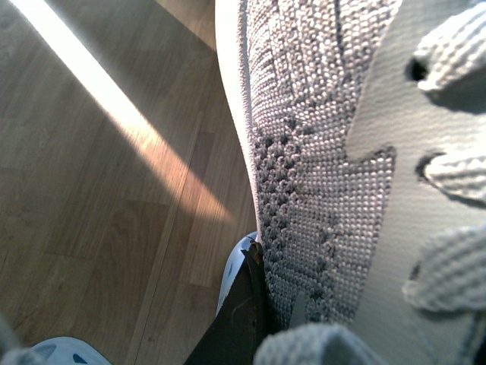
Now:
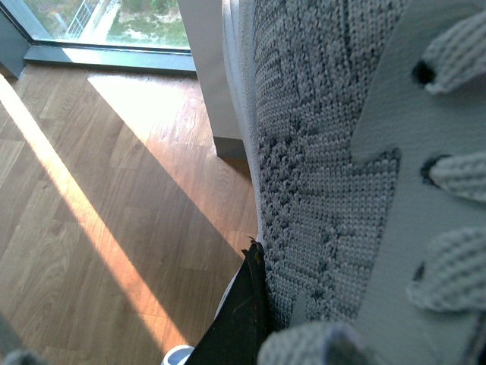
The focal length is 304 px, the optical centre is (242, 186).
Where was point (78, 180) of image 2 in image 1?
hidden
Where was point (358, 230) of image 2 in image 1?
moved
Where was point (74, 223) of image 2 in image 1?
hidden
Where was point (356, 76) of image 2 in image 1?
moved
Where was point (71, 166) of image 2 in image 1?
hidden
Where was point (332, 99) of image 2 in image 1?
moved
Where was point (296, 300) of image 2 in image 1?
on the gripper
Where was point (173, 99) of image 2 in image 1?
hidden
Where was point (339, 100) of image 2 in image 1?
moved
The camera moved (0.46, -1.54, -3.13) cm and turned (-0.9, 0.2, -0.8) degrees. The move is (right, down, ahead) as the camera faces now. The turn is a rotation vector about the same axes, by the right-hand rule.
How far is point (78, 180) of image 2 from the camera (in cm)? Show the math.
In image 1: hidden, so can't triangulate
Depth: about 81.3 cm
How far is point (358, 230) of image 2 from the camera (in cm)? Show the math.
In image 1: it moved, so can't triangulate
Depth: about 6.5 cm
